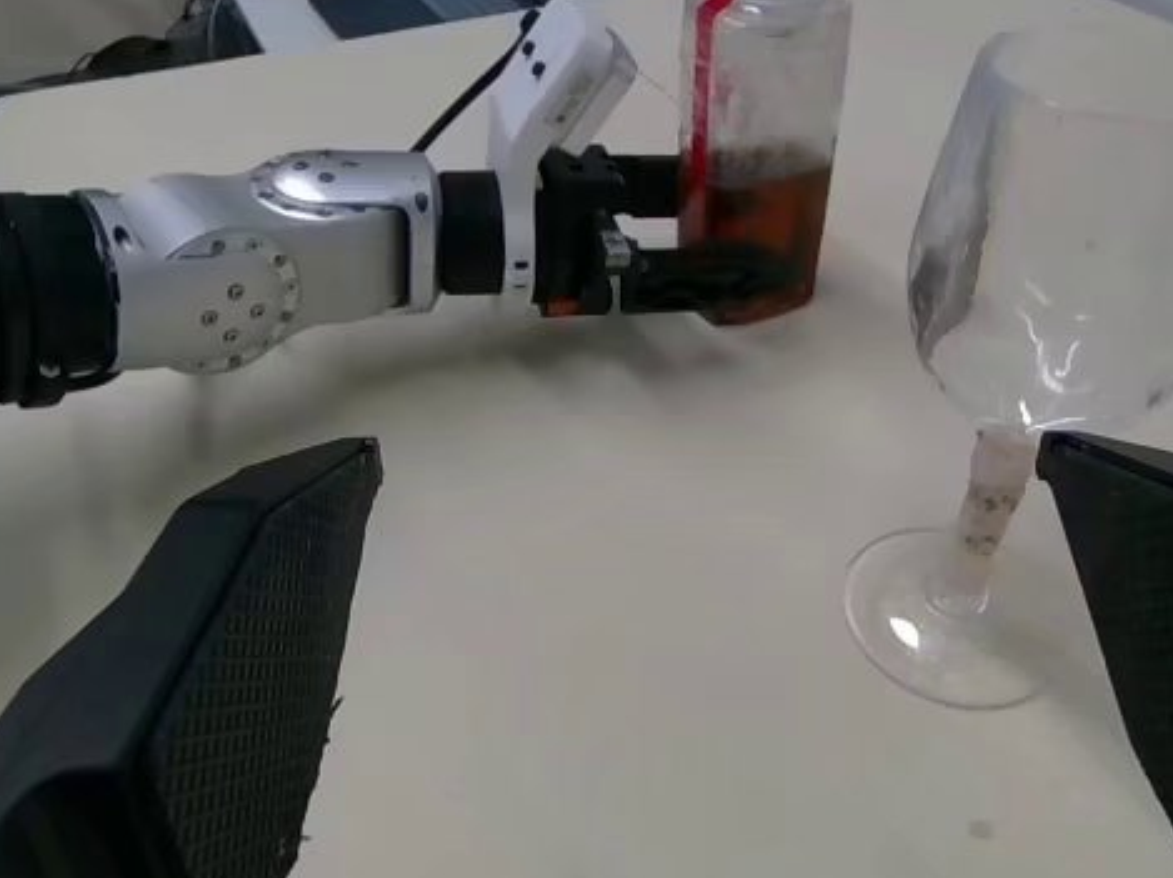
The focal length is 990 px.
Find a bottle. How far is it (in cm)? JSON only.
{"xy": [766, 31], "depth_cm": 33.0}
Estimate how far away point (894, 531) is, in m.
0.327
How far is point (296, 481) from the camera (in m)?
0.083
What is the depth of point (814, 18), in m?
0.333
